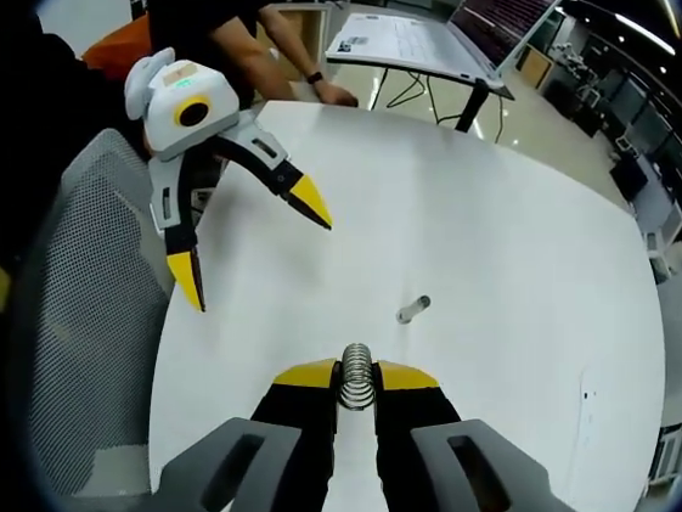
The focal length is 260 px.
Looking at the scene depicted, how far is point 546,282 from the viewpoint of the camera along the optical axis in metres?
0.294

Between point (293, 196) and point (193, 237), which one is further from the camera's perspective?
point (293, 196)

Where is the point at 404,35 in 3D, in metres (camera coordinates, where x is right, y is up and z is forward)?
(0.109, 0.396, 0.327)

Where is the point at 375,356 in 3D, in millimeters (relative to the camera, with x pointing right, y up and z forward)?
(33, -100, 241)

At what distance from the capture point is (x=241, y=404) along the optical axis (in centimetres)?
20.8

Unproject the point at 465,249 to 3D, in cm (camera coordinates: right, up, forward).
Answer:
(16.0, 0.7, 30.6)

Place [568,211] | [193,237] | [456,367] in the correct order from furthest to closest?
[568,211] > [456,367] > [193,237]

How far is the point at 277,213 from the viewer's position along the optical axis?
12.06 inches

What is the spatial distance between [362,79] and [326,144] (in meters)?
2.218

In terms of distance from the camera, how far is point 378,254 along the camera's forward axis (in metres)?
0.292

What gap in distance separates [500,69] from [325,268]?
0.363 metres

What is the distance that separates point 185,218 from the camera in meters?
0.175

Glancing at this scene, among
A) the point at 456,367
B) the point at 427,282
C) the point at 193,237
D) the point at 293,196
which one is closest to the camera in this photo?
the point at 193,237

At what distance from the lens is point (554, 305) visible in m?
0.279

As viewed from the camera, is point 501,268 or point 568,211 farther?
point 568,211

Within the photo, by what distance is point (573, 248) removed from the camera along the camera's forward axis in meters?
0.331

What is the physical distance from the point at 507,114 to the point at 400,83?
121.6 cm

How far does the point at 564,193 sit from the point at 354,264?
1.685 ft

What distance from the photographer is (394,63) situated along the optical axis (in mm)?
277

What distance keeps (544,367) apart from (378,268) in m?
0.266

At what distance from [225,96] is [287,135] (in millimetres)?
242

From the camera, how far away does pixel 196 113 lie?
140 millimetres

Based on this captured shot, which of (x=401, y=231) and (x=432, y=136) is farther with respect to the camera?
(x=432, y=136)
